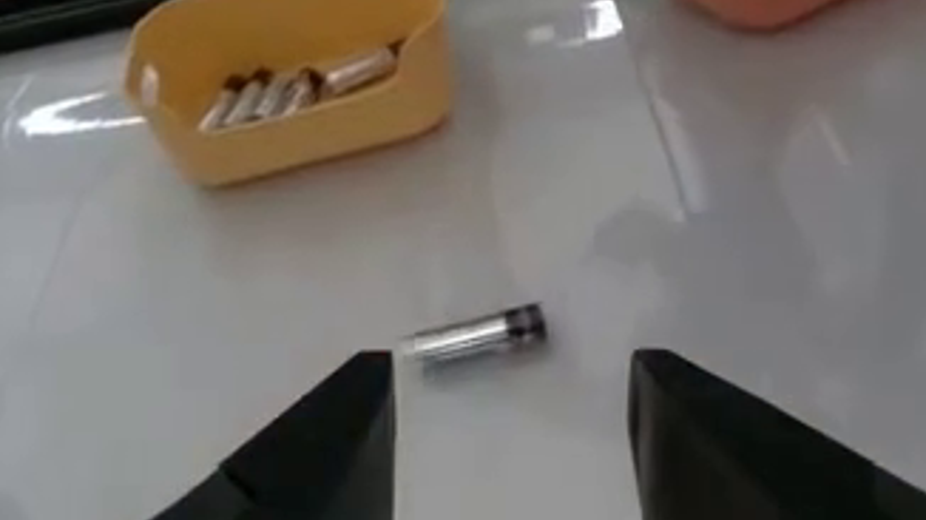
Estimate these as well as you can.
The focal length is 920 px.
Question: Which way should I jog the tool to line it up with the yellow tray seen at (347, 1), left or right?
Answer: Left.

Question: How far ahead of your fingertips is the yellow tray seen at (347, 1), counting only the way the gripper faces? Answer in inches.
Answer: 15.3 in from the fingertips.

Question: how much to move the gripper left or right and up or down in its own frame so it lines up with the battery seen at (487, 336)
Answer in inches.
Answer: The gripper should go 0.5 in right and 3.5 in down.

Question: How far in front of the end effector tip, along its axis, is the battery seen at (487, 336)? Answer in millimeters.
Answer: 196 mm forward.

